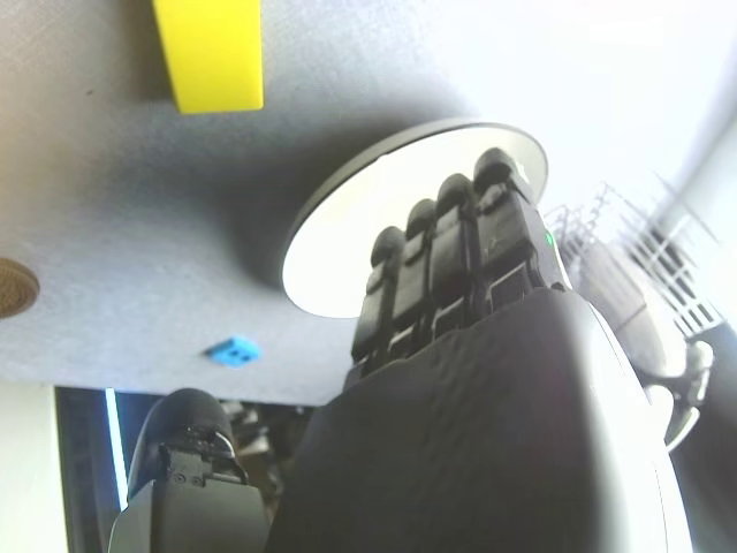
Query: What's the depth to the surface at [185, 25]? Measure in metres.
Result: 0.112 metres
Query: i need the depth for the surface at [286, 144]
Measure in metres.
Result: 0.180 metres
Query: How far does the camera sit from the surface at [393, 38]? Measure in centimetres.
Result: 16.0 centimetres
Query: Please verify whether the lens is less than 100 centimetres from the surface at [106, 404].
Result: yes
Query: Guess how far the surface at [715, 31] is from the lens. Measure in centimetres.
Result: 24.8 centimetres
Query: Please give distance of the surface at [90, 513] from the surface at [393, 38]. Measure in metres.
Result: 0.580 metres
